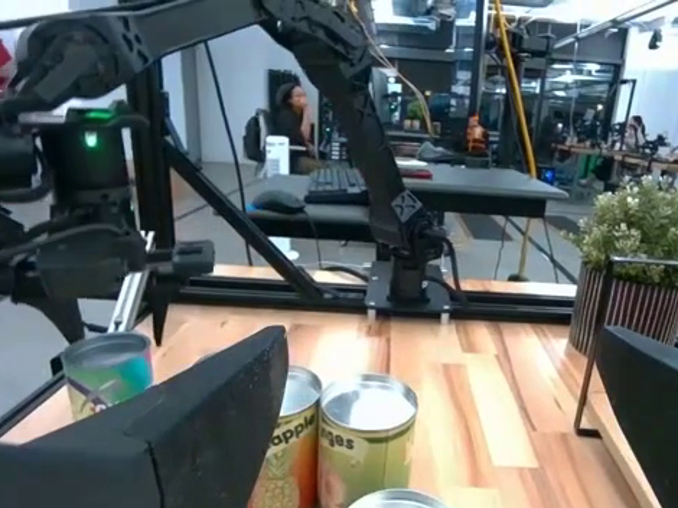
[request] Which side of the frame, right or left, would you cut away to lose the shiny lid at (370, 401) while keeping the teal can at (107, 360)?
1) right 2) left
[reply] 1) right
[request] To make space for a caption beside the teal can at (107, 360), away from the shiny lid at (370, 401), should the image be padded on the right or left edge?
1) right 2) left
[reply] 2) left
